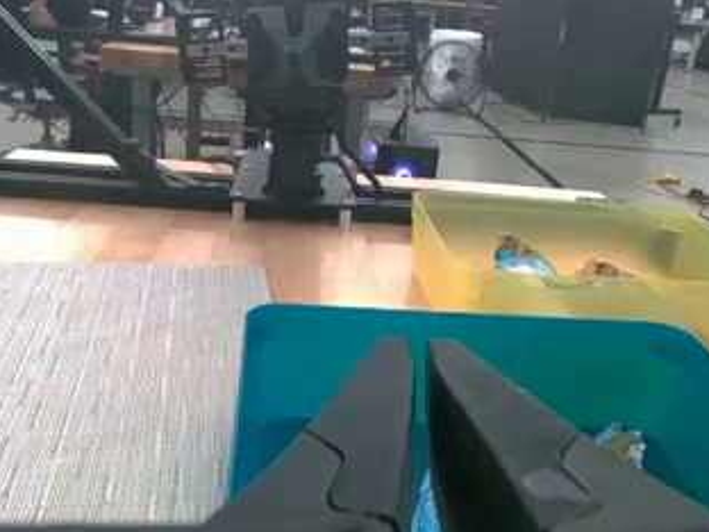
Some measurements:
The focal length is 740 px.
Query: Say whether the spot at column 644, row 98 is located less than 210 centimetres from the camera that shot this. Write 1 for yes and 0 for no.
Result: 0
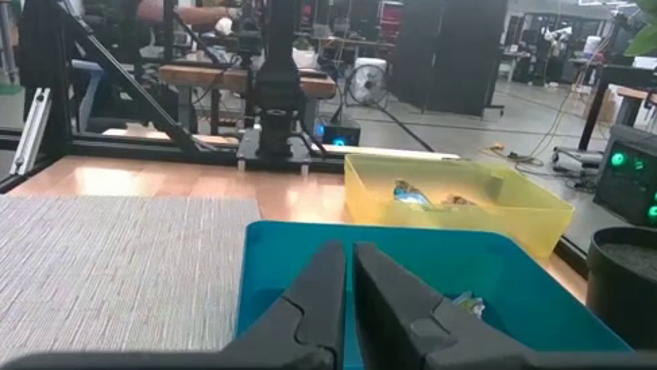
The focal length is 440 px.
Query: Say whether the spot at column 417, row 45 is located less than 200 centimetres from the camera that shot this. Write 1 for yes and 0 for no.
Result: 0
